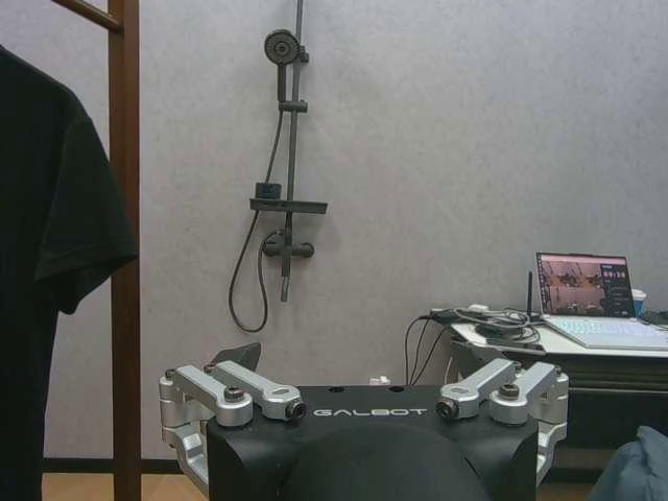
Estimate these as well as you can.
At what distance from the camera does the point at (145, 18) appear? Approximately 145 centimeters
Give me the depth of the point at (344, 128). Approximately 156 centimeters
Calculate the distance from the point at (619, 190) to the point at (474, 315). Approximately 84 centimeters
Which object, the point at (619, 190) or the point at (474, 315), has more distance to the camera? The point at (619, 190)
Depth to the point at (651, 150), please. Approximately 162 centimeters
